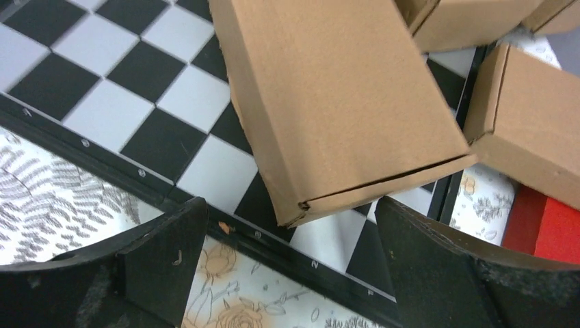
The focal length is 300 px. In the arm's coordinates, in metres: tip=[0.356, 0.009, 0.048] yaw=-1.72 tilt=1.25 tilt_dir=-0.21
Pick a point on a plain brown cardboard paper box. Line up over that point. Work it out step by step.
Plain brown cardboard paper box: at (522, 123)
Spot straight below the gripper: (291, 203)
Gap right in the picture ≈ 0.150 m
Gap up in the picture ≈ 0.058 m
Picture right, in the arm's axes = (cos(yaw), sin(yaw)) = (cos(-1.72), sin(-1.72)) = (-0.149, -0.989)
Picture up, in the arm's axes = (-sin(yaw), cos(yaw)) = (0.989, -0.149)
Move = gap right * picture right + gap up * picture up = 0.150 * (-0.149, -0.989) + 0.058 * (0.989, -0.149) = (0.035, -0.157) m
New position = tip + move = (0.356, 0.009) + (0.035, -0.157) = (0.391, -0.148) m
Length of the move = sqrt(0.035^2 + (-0.157)^2) = 0.161 m
Lined up already (within 0.02 m)? 0.161 >= 0.02, so no
